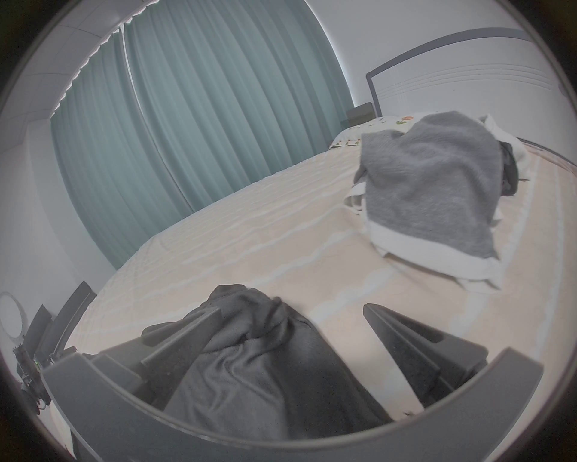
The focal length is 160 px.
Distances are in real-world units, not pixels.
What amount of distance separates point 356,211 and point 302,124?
49.04 inches

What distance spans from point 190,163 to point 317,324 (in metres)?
1.432

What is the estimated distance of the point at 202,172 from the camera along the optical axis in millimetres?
1139

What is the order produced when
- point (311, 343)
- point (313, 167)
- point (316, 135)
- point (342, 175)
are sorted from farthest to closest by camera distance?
point (316, 135)
point (313, 167)
point (342, 175)
point (311, 343)

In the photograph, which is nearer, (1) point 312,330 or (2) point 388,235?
(1) point 312,330

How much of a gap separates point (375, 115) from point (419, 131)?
3.963 feet

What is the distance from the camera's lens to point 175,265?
0.341m

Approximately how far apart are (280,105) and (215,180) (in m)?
0.804

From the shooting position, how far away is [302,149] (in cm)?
122.8

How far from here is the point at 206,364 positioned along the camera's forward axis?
4.09 inches

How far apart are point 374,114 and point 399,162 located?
4.124 ft

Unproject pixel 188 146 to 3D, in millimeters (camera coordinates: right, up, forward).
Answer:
(-813, 679, 1037)

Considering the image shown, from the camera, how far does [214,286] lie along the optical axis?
0.214 metres

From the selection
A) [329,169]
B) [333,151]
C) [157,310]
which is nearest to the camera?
[157,310]

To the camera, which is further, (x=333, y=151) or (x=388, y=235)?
(x=333, y=151)

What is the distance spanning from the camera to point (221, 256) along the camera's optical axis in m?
0.282

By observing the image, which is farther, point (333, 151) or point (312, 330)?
point (333, 151)

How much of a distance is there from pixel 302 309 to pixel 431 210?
14.5 cm

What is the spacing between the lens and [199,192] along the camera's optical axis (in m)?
1.204

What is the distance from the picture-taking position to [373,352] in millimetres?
83

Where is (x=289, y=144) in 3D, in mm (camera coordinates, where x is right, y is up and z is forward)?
(7, 713, 1191)

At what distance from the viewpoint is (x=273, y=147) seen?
116.7 centimetres

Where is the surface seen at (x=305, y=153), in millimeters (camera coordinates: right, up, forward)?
(149, 658, 1248)
